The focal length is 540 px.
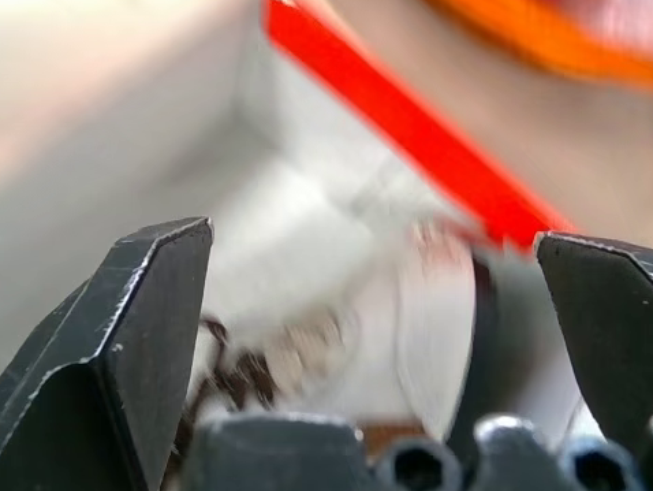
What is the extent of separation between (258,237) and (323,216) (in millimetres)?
26

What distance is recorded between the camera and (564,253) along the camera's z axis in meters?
0.09

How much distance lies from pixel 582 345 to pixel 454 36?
212 millimetres

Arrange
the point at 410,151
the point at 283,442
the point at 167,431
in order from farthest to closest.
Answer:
1. the point at 410,151
2. the point at 167,431
3. the point at 283,442

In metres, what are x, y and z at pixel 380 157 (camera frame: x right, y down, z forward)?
(0.018, -0.029, 0.177)

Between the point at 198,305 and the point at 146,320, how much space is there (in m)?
0.03

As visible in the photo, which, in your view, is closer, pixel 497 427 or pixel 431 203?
pixel 497 427

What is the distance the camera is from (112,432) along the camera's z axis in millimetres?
63

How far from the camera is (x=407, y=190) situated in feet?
0.58

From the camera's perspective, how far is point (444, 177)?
162 millimetres

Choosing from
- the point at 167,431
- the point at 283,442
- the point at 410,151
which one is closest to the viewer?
the point at 283,442

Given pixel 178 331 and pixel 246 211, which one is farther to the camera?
pixel 246 211

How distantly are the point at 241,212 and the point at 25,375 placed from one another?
0.14 meters

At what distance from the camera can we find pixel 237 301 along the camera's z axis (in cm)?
17.8

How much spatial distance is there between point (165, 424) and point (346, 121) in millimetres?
124

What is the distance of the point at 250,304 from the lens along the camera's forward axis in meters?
0.18

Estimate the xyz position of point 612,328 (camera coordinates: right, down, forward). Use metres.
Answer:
(0.042, 0.012, 0.078)

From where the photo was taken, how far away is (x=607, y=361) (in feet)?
0.26

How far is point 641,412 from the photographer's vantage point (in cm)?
7.2

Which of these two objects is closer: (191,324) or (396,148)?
(191,324)

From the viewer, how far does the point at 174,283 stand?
79 mm

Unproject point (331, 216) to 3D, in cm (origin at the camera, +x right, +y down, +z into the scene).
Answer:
(0.2, -1.1, 20.3)

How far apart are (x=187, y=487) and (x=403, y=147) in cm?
13.5
